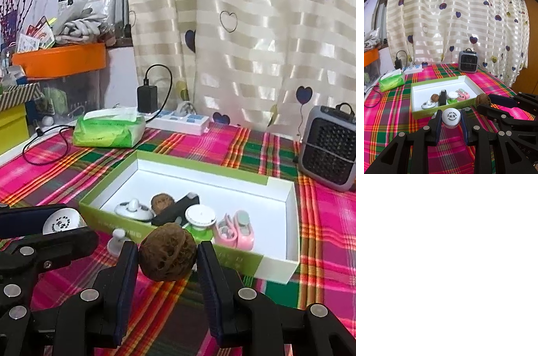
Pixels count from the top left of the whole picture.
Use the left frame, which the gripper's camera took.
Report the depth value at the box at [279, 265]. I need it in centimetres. 20.2
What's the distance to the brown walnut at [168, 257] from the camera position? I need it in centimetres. 11.0
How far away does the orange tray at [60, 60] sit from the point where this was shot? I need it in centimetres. 49.3
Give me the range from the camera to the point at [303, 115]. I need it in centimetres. 50.7
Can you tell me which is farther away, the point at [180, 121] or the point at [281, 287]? point at [180, 121]
